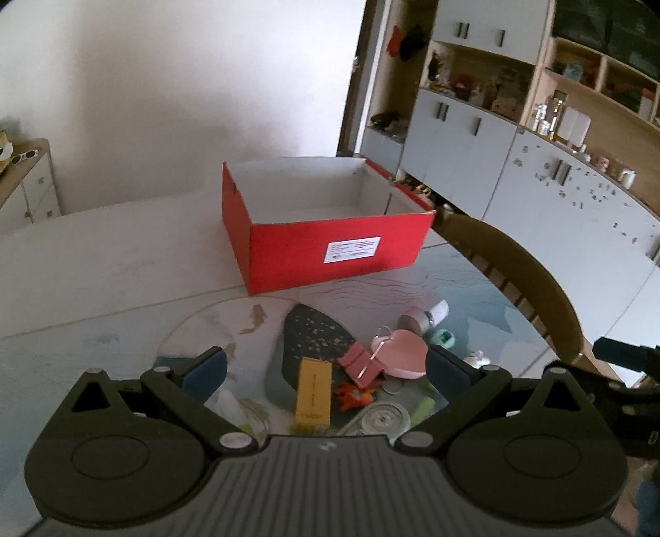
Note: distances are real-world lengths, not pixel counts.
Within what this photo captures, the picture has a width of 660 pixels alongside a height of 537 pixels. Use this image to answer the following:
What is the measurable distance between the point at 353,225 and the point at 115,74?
103.6 centimetres

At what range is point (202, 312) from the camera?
348mm

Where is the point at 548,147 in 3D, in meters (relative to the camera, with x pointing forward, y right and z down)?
(1.375, 1.326, -0.755)

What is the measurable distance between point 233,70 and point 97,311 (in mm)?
1001

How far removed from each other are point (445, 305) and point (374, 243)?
0.410ft

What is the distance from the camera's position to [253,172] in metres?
0.477

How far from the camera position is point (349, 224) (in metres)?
0.364

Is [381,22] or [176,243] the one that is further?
[381,22]

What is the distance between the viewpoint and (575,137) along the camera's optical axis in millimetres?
1366

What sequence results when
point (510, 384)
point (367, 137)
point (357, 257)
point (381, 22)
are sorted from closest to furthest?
point (510, 384) → point (357, 257) → point (381, 22) → point (367, 137)

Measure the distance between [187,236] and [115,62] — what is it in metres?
0.852

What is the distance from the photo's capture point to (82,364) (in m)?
0.253

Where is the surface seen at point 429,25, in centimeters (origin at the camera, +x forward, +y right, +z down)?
(204.6, 95.7, -230.3)

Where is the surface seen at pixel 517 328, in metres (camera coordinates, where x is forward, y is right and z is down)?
(0.414, 0.301, 0.085)

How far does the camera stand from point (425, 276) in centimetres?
47.7

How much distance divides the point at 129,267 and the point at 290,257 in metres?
0.242

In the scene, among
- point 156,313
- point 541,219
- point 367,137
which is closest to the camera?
point 156,313

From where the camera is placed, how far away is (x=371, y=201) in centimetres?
56.7

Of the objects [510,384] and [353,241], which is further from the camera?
[353,241]

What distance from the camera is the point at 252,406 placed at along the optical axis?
0.890 feet

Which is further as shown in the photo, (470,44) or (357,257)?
(470,44)

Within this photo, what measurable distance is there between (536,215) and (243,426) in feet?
6.456

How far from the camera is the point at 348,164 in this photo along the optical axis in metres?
0.546
